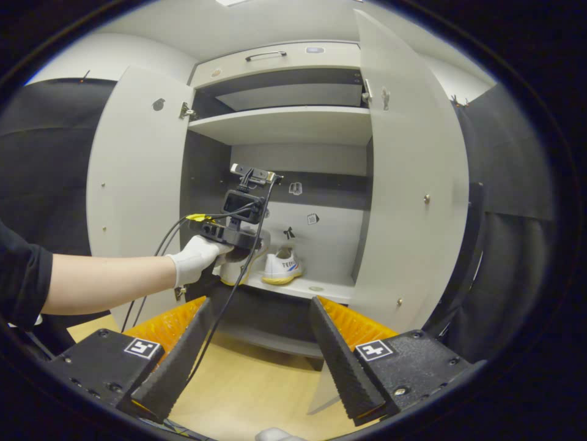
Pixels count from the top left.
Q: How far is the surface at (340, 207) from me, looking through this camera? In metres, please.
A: Roughly 0.643m.
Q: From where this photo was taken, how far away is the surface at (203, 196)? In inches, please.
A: That's 22.7in.
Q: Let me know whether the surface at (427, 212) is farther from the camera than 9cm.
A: yes
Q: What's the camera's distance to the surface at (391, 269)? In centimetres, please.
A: Its depth is about 20.8cm.
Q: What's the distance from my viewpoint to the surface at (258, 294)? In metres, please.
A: 0.681m.
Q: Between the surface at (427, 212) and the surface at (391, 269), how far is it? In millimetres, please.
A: Estimated: 101mm.
